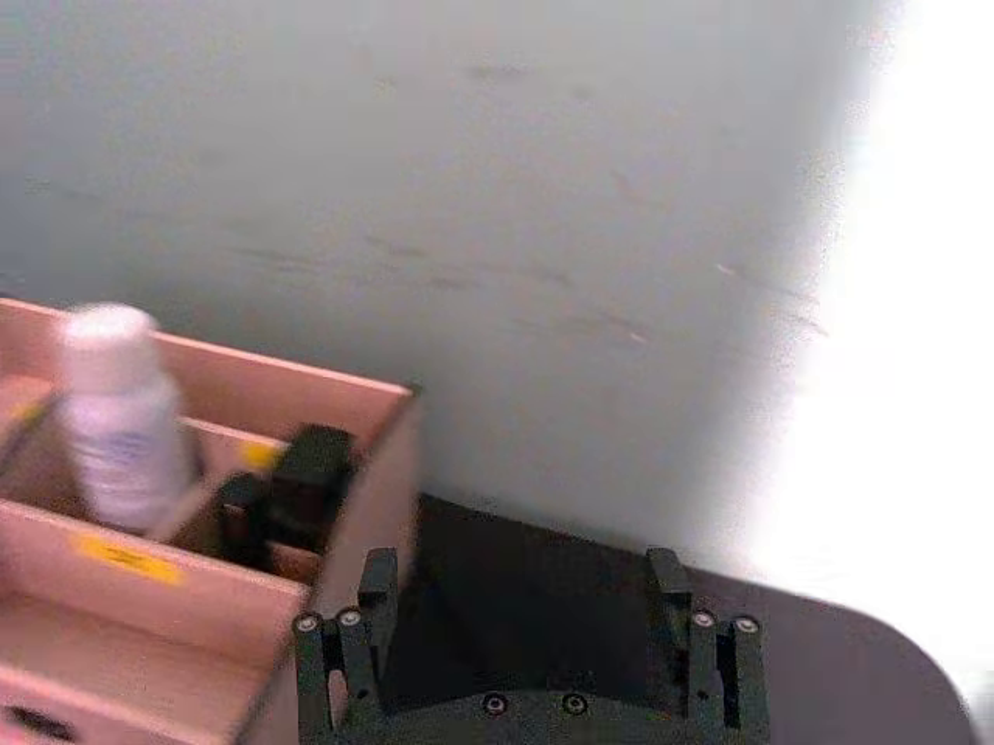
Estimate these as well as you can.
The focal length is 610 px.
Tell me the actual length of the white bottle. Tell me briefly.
That's around 10.4 cm.
